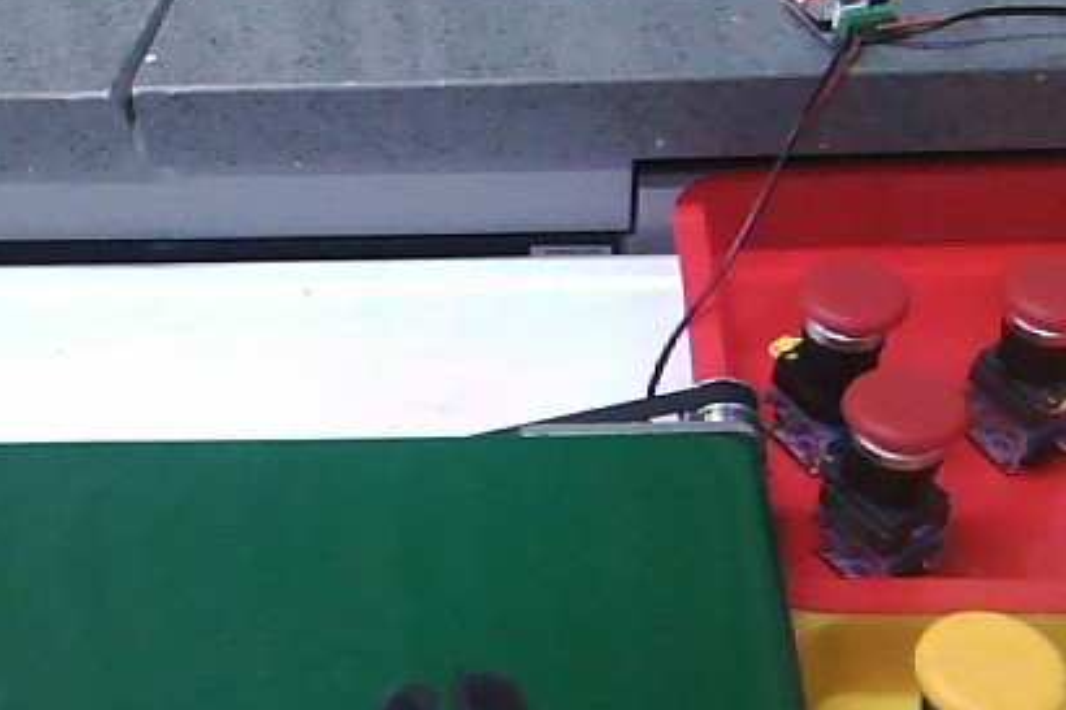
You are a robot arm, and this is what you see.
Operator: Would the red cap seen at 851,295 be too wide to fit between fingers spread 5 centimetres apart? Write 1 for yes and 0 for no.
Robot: 0
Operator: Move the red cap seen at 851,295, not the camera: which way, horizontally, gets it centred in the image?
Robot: Left
